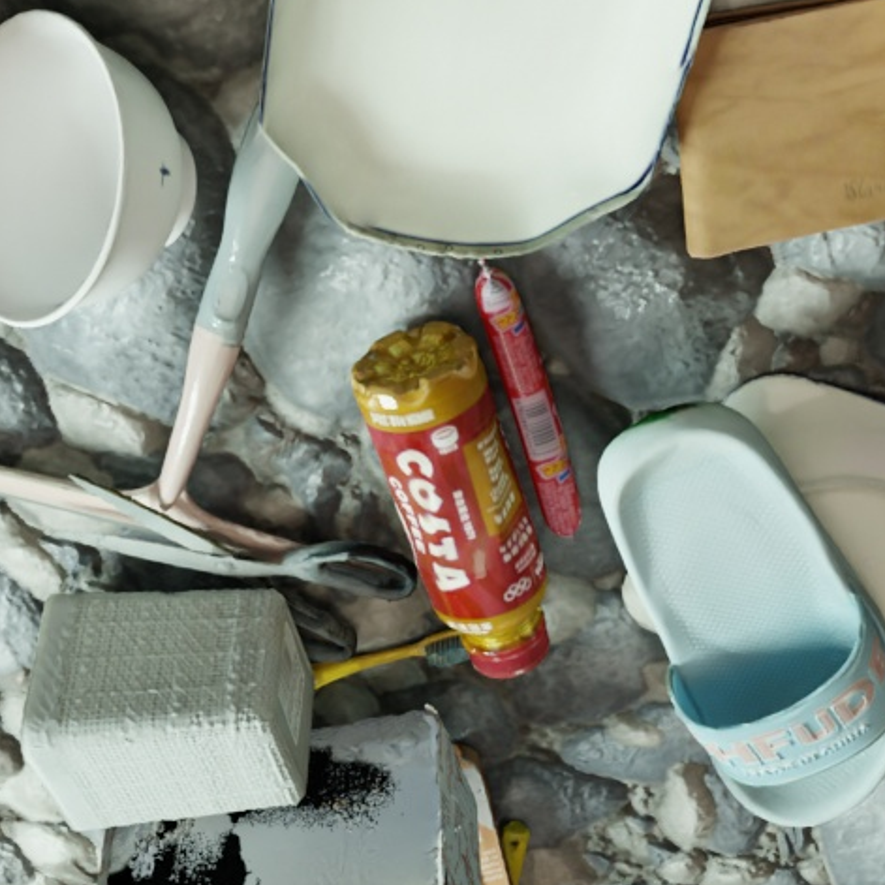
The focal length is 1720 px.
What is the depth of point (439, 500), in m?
0.756
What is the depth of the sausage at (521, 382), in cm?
77.3
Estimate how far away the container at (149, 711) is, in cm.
81.4
